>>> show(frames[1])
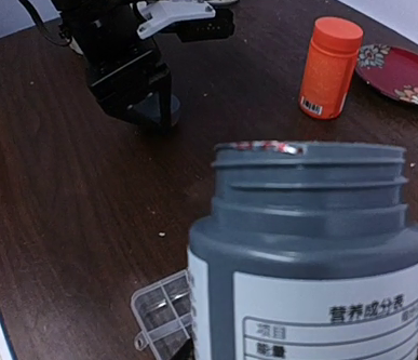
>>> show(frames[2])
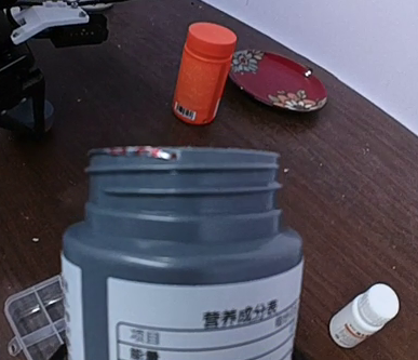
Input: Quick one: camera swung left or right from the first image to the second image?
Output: Right.
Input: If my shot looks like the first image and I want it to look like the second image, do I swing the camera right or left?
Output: Right.
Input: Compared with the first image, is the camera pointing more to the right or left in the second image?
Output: Right.
